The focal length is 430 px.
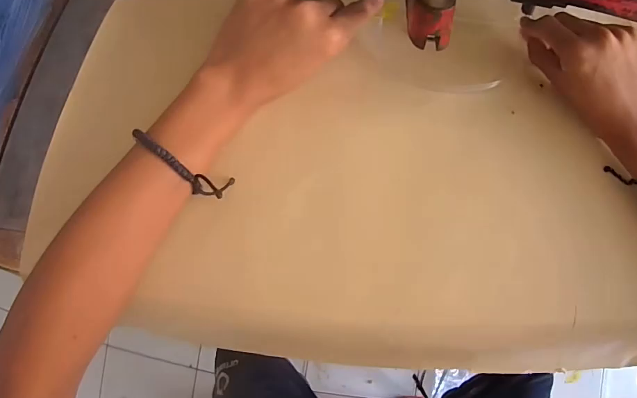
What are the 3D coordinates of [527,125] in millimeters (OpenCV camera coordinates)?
(157, -55, 291)

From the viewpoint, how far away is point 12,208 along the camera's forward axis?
298 mm

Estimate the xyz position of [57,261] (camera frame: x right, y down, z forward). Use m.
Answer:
(-0.159, 0.038, 0.224)

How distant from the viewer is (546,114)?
295 millimetres

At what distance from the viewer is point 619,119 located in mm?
244

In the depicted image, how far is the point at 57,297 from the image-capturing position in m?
0.21

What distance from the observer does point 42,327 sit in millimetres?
203

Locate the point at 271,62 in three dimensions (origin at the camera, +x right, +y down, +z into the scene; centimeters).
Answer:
(-3.0, -8.9, 26.8)

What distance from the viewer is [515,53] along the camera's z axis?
0.32m

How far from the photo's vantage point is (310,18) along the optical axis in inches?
9.92

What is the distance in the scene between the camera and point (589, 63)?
23.0 centimetres

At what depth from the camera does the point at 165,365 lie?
105.2 centimetres
